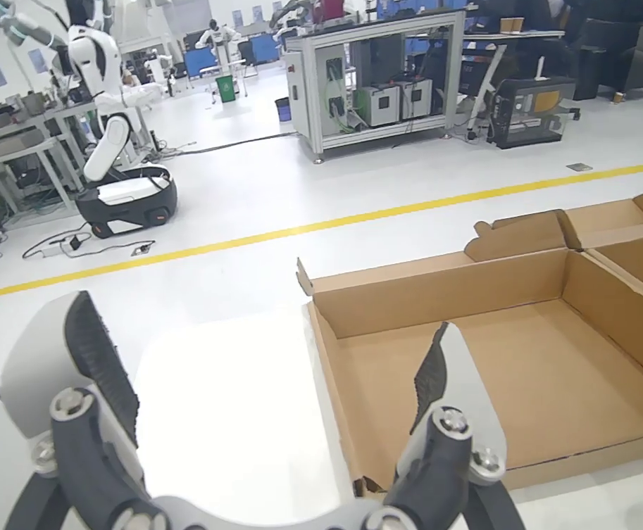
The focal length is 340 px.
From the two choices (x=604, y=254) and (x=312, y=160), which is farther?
(x=312, y=160)

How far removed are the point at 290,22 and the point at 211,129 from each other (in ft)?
5.189

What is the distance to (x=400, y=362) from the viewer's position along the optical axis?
38.7 cm

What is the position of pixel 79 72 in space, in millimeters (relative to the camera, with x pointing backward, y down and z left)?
(-1878, -1158, 1418)

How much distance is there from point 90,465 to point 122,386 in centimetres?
3.7

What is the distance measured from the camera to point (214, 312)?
1548mm

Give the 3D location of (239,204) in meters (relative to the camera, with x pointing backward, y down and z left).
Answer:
(-2.534, -0.455, 0.609)

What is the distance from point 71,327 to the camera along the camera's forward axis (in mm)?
80

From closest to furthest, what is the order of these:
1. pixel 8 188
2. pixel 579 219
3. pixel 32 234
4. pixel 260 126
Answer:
pixel 579 219, pixel 32 234, pixel 8 188, pixel 260 126

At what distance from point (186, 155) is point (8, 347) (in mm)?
2829

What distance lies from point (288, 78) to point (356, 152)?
0.912 metres

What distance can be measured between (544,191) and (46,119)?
12.679ft

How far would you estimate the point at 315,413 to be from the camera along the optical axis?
1.144ft

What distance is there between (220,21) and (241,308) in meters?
5.899

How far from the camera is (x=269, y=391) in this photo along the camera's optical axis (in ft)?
1.219

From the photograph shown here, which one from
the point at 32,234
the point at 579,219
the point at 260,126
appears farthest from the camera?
the point at 260,126

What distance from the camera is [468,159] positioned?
2.744 meters

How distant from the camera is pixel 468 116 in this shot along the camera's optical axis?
3202 millimetres

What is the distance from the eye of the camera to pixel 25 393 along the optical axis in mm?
68

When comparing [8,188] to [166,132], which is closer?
[8,188]

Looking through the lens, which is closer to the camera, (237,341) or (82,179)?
(237,341)

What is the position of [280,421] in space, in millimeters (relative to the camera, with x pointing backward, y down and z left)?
(-340, 166, 41)

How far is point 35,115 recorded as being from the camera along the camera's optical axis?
115.51 inches
